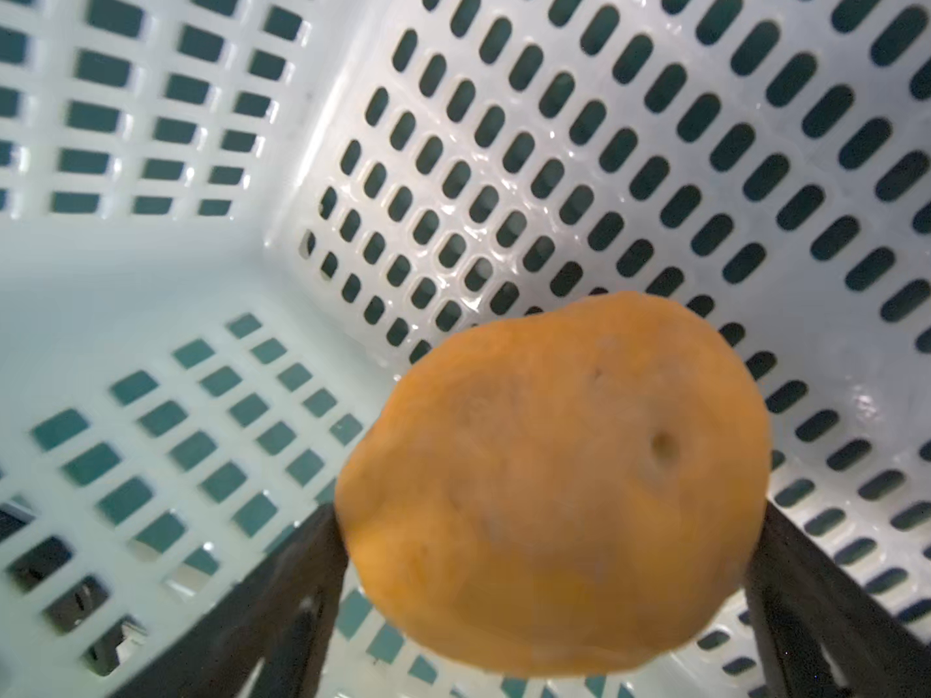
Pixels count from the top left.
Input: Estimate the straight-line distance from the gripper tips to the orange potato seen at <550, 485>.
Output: I'd put it at 2.9 centimeters.
